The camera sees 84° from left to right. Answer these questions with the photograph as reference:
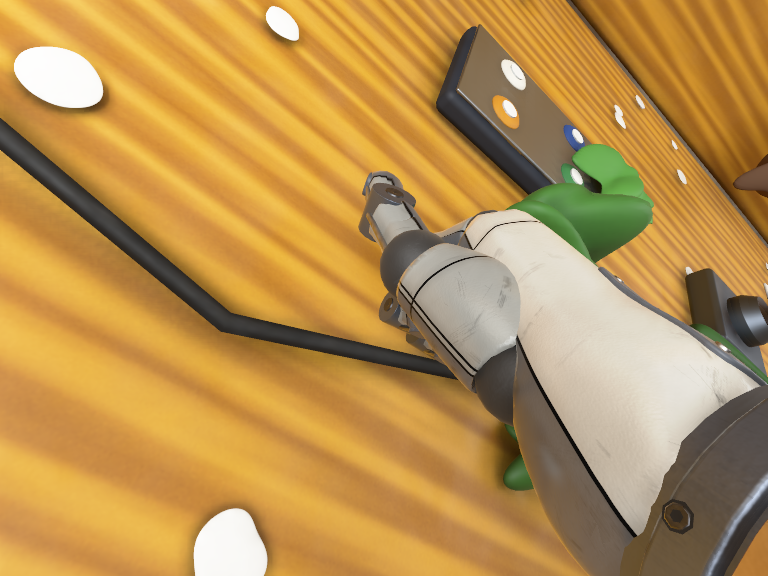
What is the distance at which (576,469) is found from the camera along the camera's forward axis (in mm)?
70

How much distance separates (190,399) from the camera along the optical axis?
18.6 cm

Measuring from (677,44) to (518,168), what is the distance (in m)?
0.633

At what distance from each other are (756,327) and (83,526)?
0.688m

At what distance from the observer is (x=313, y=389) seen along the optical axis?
0.723 ft

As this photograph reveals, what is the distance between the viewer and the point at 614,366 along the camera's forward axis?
74mm

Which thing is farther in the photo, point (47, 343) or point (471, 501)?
point (471, 501)

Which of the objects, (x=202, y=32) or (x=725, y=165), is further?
(x=725, y=165)

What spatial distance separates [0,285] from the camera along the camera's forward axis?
161 millimetres

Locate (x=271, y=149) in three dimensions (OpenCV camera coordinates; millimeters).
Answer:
(-68, -84, 259)

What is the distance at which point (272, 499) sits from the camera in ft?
0.626

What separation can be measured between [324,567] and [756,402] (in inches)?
7.44

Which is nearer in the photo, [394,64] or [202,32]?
[202,32]

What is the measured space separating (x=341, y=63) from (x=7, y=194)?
9.29 inches

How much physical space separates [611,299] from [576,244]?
0.167 meters

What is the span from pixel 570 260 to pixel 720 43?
0.940 meters

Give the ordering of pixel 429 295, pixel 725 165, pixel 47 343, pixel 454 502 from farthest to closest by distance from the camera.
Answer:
pixel 725 165, pixel 454 502, pixel 47 343, pixel 429 295

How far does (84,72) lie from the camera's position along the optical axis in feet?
0.665

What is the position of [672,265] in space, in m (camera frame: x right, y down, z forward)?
(0.403, -0.031, 0.598)

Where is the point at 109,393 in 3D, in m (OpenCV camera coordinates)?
(-0.109, 0.042, 0.170)

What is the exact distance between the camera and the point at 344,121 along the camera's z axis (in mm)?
306

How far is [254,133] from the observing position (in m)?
0.255

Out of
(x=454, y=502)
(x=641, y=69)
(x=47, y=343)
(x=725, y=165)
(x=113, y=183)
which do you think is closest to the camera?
(x=47, y=343)
